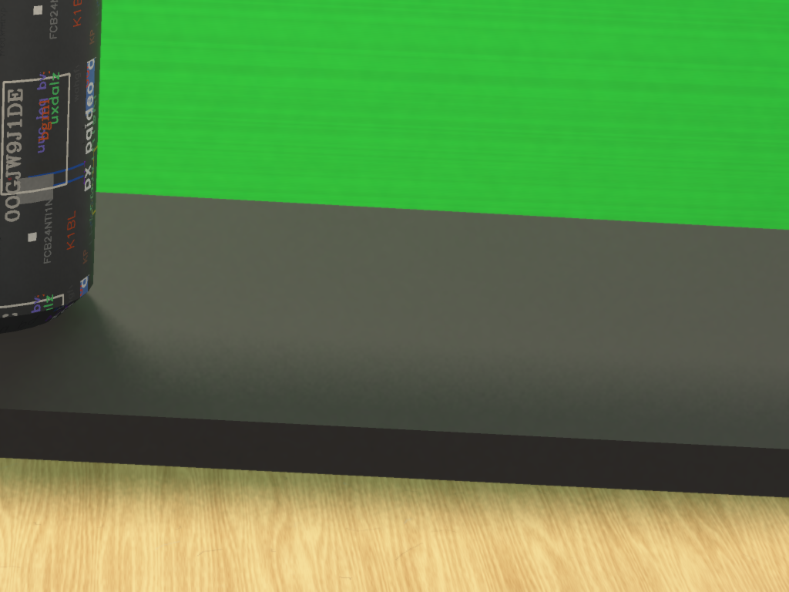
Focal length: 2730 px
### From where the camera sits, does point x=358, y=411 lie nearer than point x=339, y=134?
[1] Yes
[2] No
1

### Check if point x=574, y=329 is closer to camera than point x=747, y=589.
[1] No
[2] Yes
2

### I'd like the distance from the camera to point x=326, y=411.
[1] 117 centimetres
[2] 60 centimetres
2

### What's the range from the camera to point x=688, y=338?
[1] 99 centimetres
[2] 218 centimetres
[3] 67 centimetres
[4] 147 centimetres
3

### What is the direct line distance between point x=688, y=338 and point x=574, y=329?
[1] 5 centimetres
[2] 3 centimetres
2

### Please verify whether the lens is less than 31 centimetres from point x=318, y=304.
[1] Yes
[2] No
2

